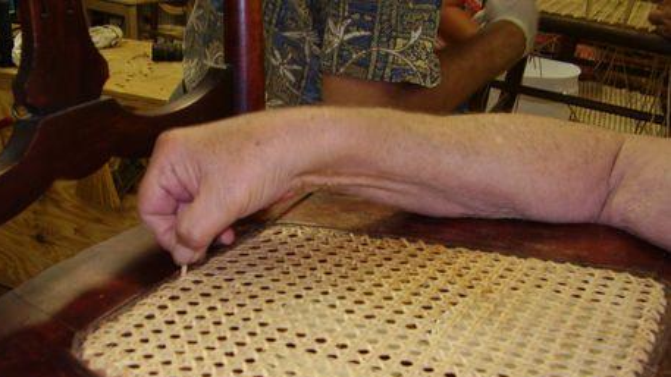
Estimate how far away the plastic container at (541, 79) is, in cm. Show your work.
Opposite edges: (487, 101), (571, 111)
Actual size ≈ 24.6 cm
Apparent size = √((571 - 487)² + (111 - 101)²) = 85 px
Focal length ≈ 720 px
Distance = focal length × actual size / apparent size = 720 × 24.6 / 85 = 208.4 cm
